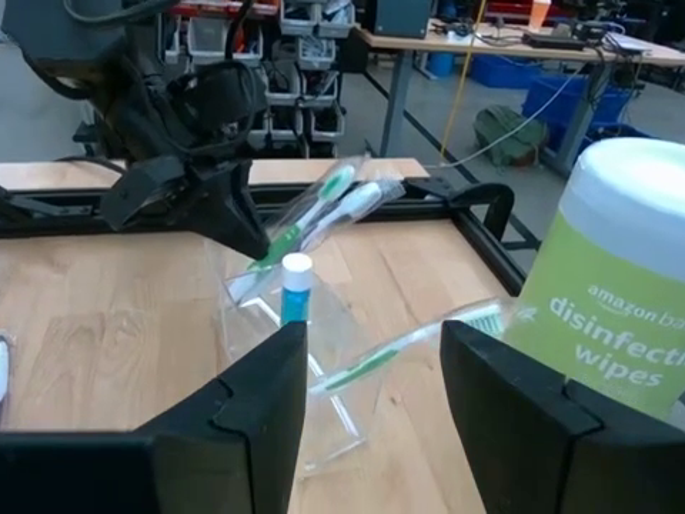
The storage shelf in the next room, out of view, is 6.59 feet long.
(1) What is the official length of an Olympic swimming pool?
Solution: 50 metres
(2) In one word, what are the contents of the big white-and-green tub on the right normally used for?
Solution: Disinfecting
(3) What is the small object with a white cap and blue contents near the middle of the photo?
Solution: A small bottle
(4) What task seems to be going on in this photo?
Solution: Robot arms seem to be packing toothbrushes and a small bottle into a clear pouch.
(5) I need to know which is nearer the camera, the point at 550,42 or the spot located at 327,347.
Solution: the spot located at 327,347
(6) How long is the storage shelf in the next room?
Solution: 6.59 feet
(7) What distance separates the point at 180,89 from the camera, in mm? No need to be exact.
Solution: 329 millimetres
